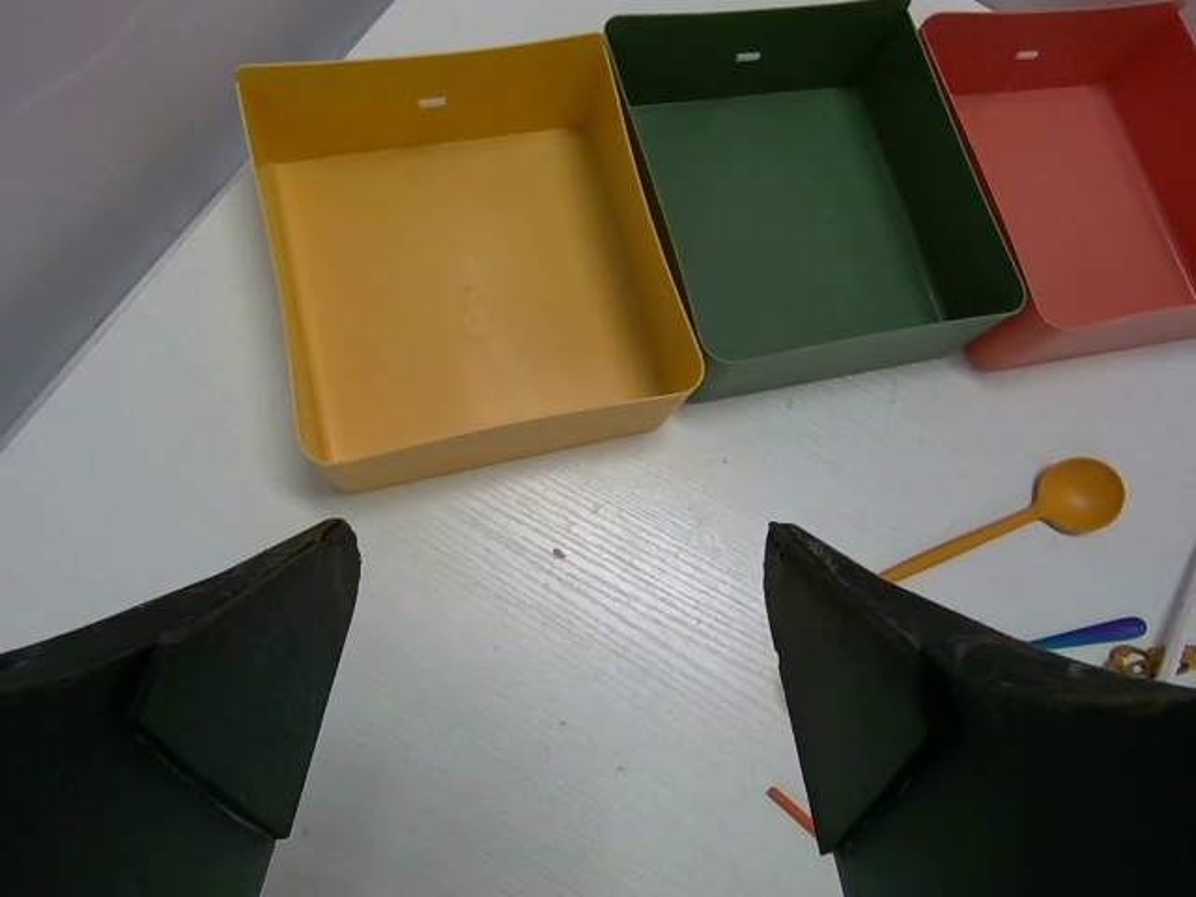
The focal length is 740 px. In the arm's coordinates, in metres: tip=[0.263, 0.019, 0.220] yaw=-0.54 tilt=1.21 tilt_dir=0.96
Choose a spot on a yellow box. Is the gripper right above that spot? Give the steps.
Yellow box: at (483, 313)
Going straight down, the gripper lands at: (493, 628)
Gap right in the image ≈ -0.013 m
Gap up in the image ≈ 0.164 m
Image right, in the arm's axes = (cos(yaw), sin(yaw)) = (cos(-0.54), sin(-0.54)) = (0.858, -0.514)
Image up, in the arm's axes = (-sin(yaw), cos(yaw)) = (0.514, 0.858)
Move = gap right × image right + gap up × image up = -0.013 × (0.858, -0.514) + 0.164 × (0.514, 0.858) = (0.073, 0.147) m
Goal = tip + move = (0.263, 0.019) + (0.073, 0.147) = (0.336, 0.166) m
Distance to move = √(0.073² + 0.147²) = 0.164 m
Lined up (within 0.02 m)? 0.164 ≥ 0.02, so no
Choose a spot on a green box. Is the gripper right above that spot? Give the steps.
Green box: at (828, 228)
Going straight down, the gripper lands at: (493, 628)
Gap right in the image ≈ 0.190 m
Gap up in the image ≈ 0.237 m
Image right, in the arm's axes = (cos(yaw), sin(yaw)) = (cos(-0.54), sin(-0.54)) = (0.858, -0.514)
Image up, in the arm's axes = (-sin(yaw), cos(yaw)) = (0.514, 0.858)
Move = gap right × image right + gap up × image up = 0.190 × (0.858, -0.514) + 0.237 × (0.514, 0.858) = (0.285, 0.106) m
Goal = tip + move = (0.263, 0.019) + (0.285, 0.106) = (0.548, 0.125) m
Distance to move = √(0.285² + 0.106²) = 0.304 m
Lined up (within 0.02 m)? 0.304 ≥ 0.02, so no
